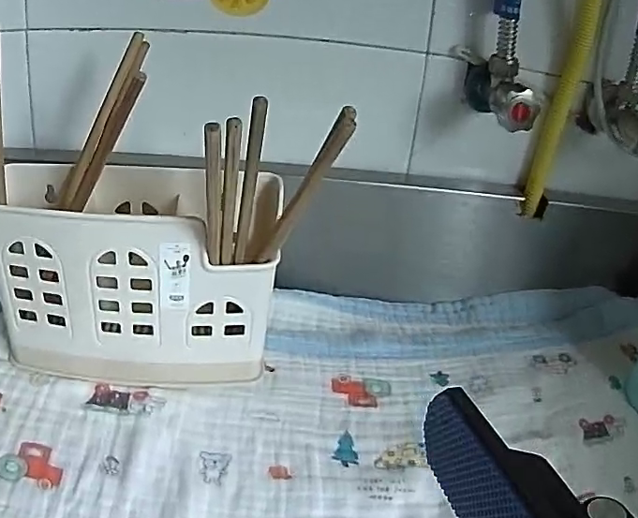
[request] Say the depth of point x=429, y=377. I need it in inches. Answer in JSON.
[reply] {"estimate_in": 17.7}
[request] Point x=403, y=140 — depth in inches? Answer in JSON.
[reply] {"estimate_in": 19.2}
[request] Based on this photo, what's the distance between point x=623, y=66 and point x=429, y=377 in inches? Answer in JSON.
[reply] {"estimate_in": 12.5}
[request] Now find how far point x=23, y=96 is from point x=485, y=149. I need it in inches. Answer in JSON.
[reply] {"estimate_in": 16.0}
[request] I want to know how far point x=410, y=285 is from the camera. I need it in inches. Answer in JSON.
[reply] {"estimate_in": 20.9}
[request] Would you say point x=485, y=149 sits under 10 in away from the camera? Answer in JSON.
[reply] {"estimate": false}
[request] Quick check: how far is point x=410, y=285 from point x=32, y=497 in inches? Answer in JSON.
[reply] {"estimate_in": 14.4}
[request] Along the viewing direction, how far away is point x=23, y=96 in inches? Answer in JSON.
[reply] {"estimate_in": 16.9}
